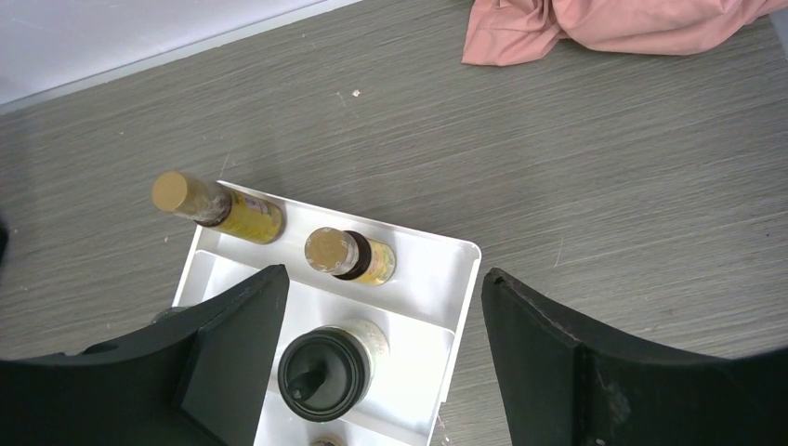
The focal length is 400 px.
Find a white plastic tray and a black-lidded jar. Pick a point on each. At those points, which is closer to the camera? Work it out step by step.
White plastic tray: pixel (417, 306), depth ≈ 38.1 cm
Black-lidded jar: pixel (332, 360), depth ≈ 27.5 cm
Depths: 27.5 < 38.1
Closer to the camera: black-lidded jar
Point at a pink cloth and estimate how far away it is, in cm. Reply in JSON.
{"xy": [516, 27], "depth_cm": 38.3}
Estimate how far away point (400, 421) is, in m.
0.37
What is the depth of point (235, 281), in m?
0.42
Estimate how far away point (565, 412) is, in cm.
8.1
